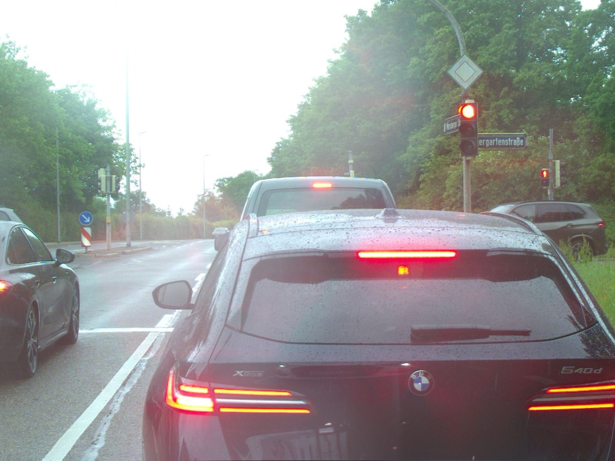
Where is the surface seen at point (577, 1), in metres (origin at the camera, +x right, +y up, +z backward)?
(12.31, 10.38, -60.27)

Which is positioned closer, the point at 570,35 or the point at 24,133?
the point at 570,35

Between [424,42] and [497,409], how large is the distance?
6192cm

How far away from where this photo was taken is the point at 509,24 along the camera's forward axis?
6042 cm

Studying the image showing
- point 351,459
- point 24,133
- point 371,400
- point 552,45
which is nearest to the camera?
point 351,459

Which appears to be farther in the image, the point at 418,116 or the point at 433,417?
the point at 418,116

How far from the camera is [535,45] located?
60.8m

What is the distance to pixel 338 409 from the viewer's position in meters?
4.14

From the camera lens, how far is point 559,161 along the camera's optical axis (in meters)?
49.9

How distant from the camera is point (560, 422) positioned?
4152mm

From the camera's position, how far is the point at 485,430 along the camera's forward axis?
13.4 ft

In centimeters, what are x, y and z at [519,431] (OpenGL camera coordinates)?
(67, -63, -418)

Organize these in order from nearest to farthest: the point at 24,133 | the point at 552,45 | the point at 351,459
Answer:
the point at 351,459, the point at 552,45, the point at 24,133

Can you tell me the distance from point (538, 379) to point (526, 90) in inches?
2165

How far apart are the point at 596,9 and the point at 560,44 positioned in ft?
32.5

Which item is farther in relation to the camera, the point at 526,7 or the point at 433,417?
the point at 526,7

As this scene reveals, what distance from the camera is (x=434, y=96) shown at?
68317 mm

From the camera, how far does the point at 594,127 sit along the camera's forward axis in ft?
175

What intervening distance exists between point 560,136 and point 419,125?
61.4ft

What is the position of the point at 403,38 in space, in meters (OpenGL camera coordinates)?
(4.75, 9.48, -65.51)

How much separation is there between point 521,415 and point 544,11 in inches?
2256

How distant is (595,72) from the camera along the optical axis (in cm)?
5299

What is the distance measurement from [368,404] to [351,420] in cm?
9
